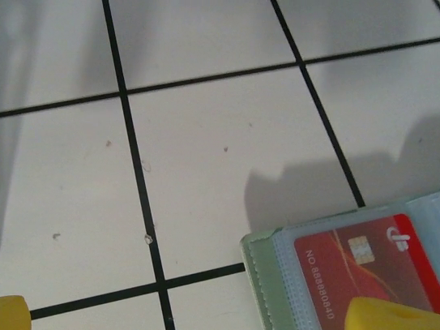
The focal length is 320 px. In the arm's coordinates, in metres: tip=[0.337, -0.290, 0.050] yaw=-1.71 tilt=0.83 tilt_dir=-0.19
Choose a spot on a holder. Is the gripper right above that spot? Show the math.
Holder: at (266, 316)
Going straight down, the gripper lands at: (180, 314)
Error right in the picture ~ 0.035 m
Error up in the picture ~ -0.001 m
Picture right, in the arm's axes = (cos(yaw), sin(yaw)) = (cos(-1.71), sin(-1.71)) = (-0.139, -0.990)
Picture up, in the arm's axes = (-sin(yaw), cos(yaw)) = (0.990, -0.139)
Move = error right * picture right + error up * picture up = 0.035 * (-0.139, -0.990) + (-0.001) * (0.990, -0.139) = (-0.006, -0.035) m
Target = tip + move = (0.337, -0.290) + (-0.006, -0.035) = (0.331, -0.325) m
Length of the move = sqrt((-0.006)**2 + (-0.035)**2) = 0.036 m
Lined up (within 0.02 m)? 0.036 >= 0.02, so no
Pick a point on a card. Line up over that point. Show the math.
Card: at (346, 267)
Going straight down, the gripper lands at: (180, 314)
Error right in the picture ~ 0.066 m
Error up in the picture ~ 0.017 m
Picture right, in the arm's axes = (cos(yaw), sin(yaw)) = (cos(-1.71), sin(-1.71)) = (-0.139, -0.990)
Picture up, in the arm's axes = (-sin(yaw), cos(yaw)) = (0.990, -0.139)
Move = error right * picture right + error up * picture up = 0.066 * (-0.139, -0.990) + 0.017 * (0.990, -0.139) = (0.008, -0.068) m
Target = tip + move = (0.337, -0.290) + (0.008, -0.068) = (0.345, -0.358) m
Length of the move = sqrt(0.008**2 + (-0.068)**2) = 0.068 m
Lined up already (within 0.02 m)? 0.068 >= 0.02, so no
